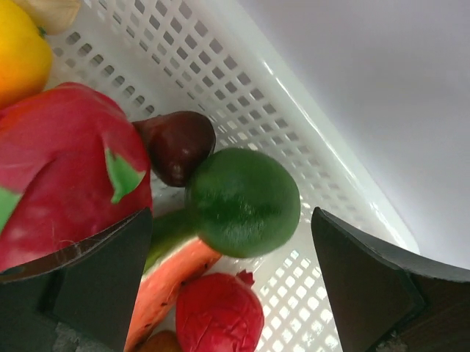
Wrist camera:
1. Going from the top of the image toward the bottom, which do you get to later: the small glossy red tapered fruit at (178,138) or the green oval fruit at (244,197)?
the green oval fruit
2. Would the white basket at (162,56) mostly fit inside a crop of the image's right half?
no
